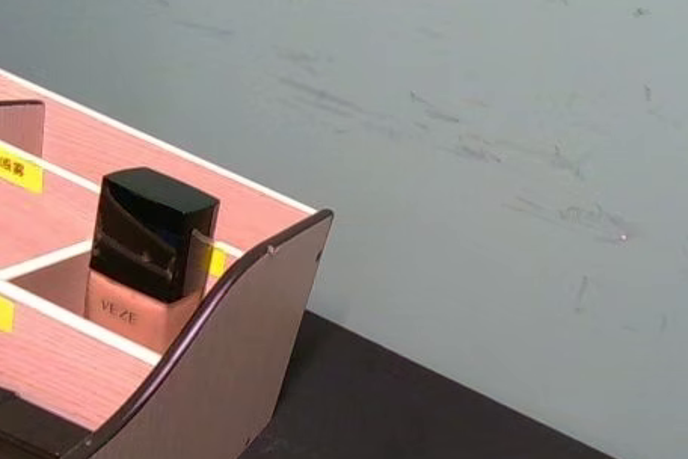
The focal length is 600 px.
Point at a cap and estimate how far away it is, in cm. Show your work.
Pixel: (154, 221)
Edge pixels: (144, 292), (163, 174)
Apparent size = sqrt((163 - 144)^2 + (292 - 174)^2) = 120 px
Real size ≈ 4.7 cm
Depth = focal length * real size / apparent size = 600 * 4.7 / 120 = 23.5 cm
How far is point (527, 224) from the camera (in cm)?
42.6
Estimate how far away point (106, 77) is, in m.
0.474
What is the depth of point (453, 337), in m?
0.472
